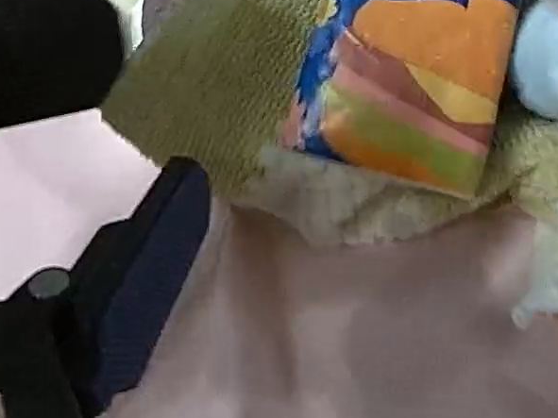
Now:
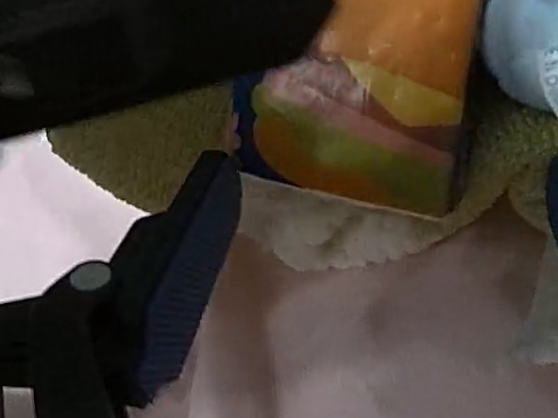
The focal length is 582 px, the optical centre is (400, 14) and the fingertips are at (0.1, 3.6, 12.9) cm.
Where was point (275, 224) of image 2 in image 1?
[303, 202]
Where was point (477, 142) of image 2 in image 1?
[499, 139]
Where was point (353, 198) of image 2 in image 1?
[400, 177]
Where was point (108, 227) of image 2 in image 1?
[108, 206]
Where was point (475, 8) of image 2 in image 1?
[511, 34]
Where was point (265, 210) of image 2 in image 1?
[296, 190]
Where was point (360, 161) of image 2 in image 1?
[411, 146]
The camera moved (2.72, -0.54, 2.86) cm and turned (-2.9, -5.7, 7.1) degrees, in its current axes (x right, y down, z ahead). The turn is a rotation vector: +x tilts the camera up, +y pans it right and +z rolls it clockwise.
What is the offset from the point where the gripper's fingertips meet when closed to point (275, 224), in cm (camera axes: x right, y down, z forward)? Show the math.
Match in image 1: (303, 202)
Lens distortion: large, but it has little effect on this depth
With the camera's turn undone = (303, 202) rotated by (2.9, 5.7, -7.1) degrees = (384, 175)
Parallax in x = 384 - 275 = 109 px
Pixels from centre = 384 - 400 = -16 px
Depth = (focal length * move right - pixels from centre * move ahead) / parallax = (582 * 2.72 - (-16) * 2.86) / 109 = (1583.04 - (-45.76)) / 109 = 1628.8 / 109 = 14.9 cm
Right of the camera: about -3.4 cm
Down from the camera: about 5.8 cm
Offset = (right, down, depth) - fingertips = (-3.4, 5.8, 14.9) - (0.1, 3.6, 12.9) = (-3.5, 2.2, 2.0) cm
Is that point where the fingertips would close? no
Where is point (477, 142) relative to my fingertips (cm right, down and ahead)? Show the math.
Match in image 1: (499, 139)
Lens distortion: small
With the camera's turn undone = (499, 139) rotated by (2.9, 5.7, -7.1) degrees = (572, 94)
Parallax in x = 572 - 477 = 95 px
Pixels from centre = 572 - 400 = 172 px
Depth = (focal length * move right - pixels from centre * move ahead) / parallax = (582 * 2.72 - 172 * 2.86) / 95 = (1583.04 - 491.92) / 95 = 1091.12 / 95 = 11.5 cm
Right of the camera = (x - centre x) * depth / focal length = (477 - 400) * 11.5 / 582 = 1.5 cm
Down from the camera = (y - centre y) * depth / focal length = (142 - 14) * 11.5 / 582 = 2.5 cm
Offset = (right, down, depth) - fingertips = (1.5, 2.5, 11.5) - (0.1, 3.6, 12.9) = (1.4, -1.1, -1.4) cm
Is that point where the fingertips would close? maybe
